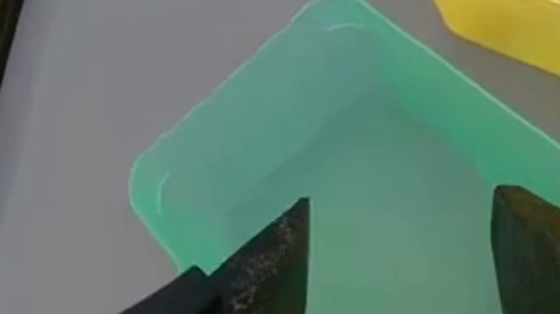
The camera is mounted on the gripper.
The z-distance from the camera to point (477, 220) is 276 mm.
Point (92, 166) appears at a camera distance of 360 mm.
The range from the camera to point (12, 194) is 372 mm.
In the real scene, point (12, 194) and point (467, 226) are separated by 250 mm, point to point.
